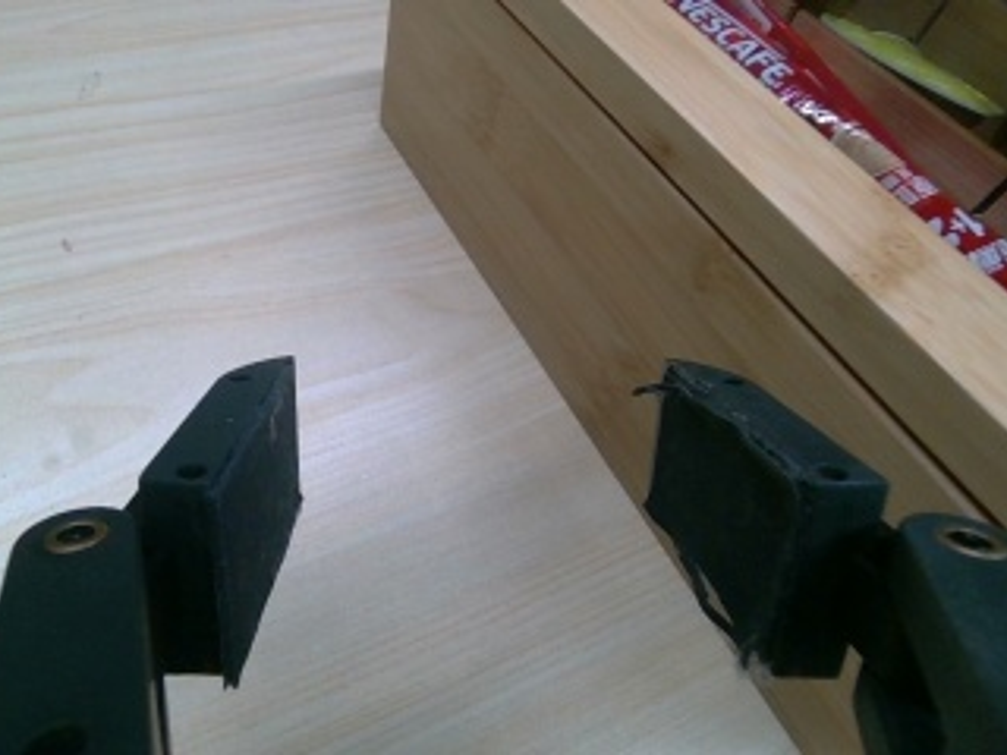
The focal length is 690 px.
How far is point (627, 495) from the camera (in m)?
0.18
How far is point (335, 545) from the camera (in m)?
0.16
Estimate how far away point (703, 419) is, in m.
0.09
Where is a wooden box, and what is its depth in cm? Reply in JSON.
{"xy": [675, 231], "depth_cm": 13.5}
